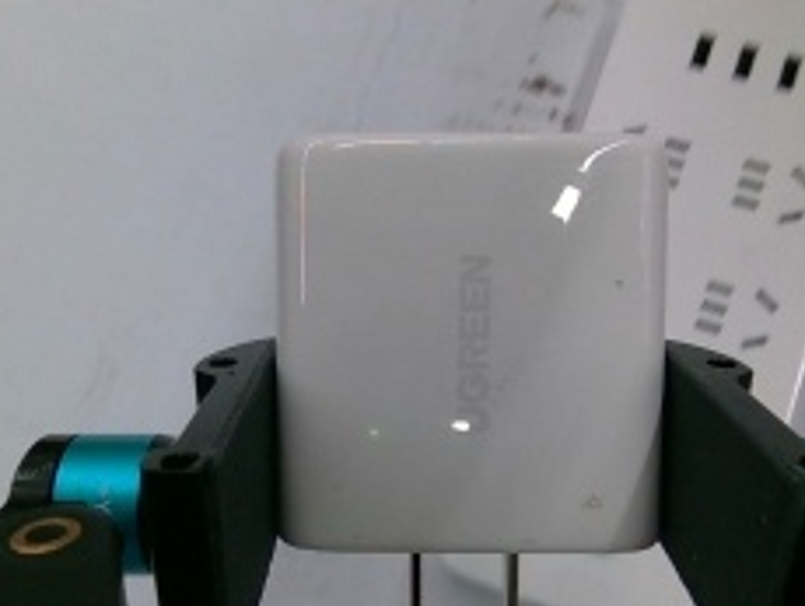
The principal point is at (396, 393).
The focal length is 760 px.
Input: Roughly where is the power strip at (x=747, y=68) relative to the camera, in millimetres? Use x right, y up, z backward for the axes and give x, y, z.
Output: (116, 107, -249)
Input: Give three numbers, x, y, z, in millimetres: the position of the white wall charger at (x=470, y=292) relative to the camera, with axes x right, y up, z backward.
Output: (9, 13, -97)
